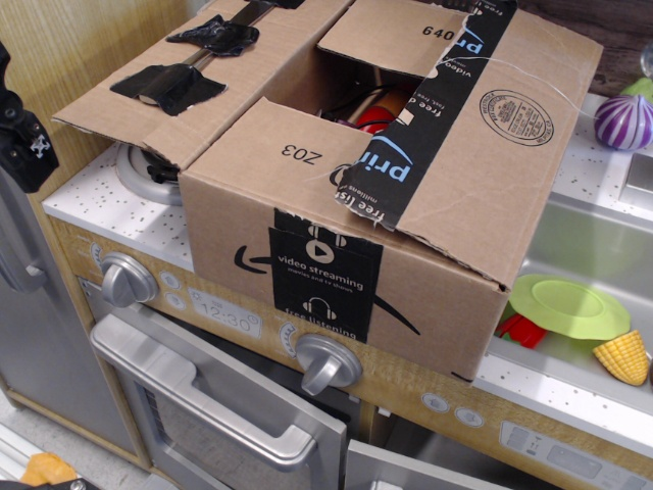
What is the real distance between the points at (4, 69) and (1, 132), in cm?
3.6
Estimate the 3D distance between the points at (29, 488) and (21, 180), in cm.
17.7
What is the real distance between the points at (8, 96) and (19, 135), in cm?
2.1
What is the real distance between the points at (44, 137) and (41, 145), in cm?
0.5
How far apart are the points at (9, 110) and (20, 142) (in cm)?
1.9
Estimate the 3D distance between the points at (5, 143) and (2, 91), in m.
0.027
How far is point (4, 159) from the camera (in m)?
0.339
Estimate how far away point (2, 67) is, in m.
0.336
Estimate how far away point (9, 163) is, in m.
0.341
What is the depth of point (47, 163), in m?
0.375
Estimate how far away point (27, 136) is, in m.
0.330
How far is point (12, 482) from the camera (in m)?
0.262
